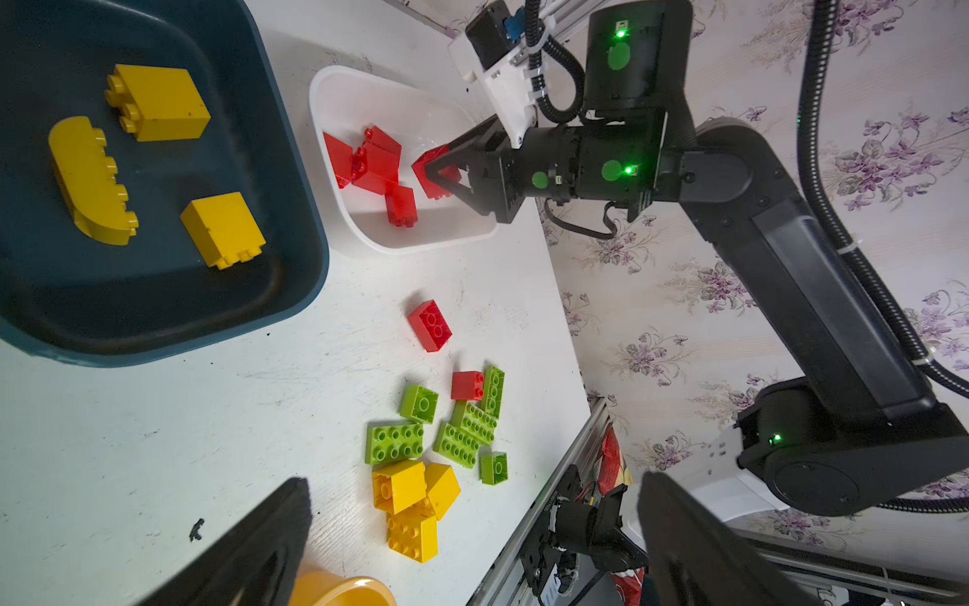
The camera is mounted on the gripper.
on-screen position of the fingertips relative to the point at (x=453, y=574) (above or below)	above
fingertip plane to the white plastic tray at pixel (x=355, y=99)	32.9 centimetres
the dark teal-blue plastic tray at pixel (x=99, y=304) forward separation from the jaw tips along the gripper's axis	12.3 centimetres
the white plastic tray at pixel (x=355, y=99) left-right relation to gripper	left
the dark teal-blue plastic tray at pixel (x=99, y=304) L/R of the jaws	left
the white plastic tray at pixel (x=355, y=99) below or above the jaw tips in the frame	above
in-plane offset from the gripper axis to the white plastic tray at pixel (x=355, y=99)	left 12.5 centimetres and up 10.1 centimetres
